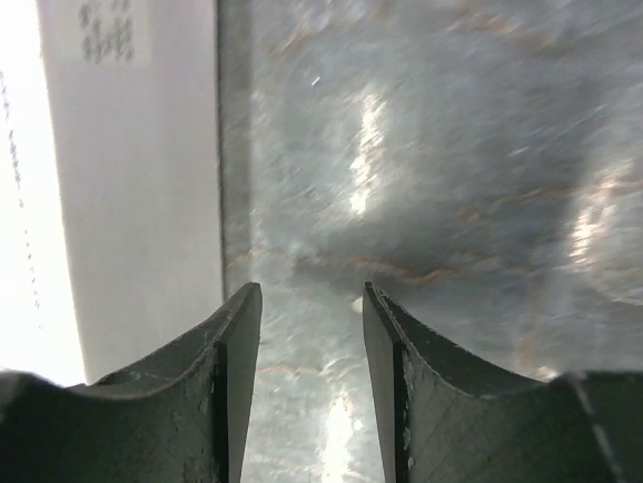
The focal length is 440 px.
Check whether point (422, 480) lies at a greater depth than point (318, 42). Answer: No
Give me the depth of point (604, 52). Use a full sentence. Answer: The distance from the camera to point (604, 52) comes out to 10.6 centimeters.
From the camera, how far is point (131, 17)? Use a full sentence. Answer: The distance from the camera to point (131, 17) comes out to 12.0 centimeters.
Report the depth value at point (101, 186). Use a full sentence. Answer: By my estimate, point (101, 186) is 12.4 centimeters from the camera.
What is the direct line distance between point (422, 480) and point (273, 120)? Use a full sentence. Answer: The actual distance between point (422, 480) and point (273, 120) is close to 11.8 centimeters.
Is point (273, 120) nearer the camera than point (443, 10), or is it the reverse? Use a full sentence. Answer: In this photo, of point (273, 120) and point (443, 10), the one closer to the camera is point (443, 10).
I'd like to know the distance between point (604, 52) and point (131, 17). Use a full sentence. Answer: From point (604, 52) to point (131, 17) it is 12.6 centimeters.
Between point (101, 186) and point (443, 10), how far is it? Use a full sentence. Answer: Taking depth into account, point (443, 10) and point (101, 186) are 10.8 centimeters apart.
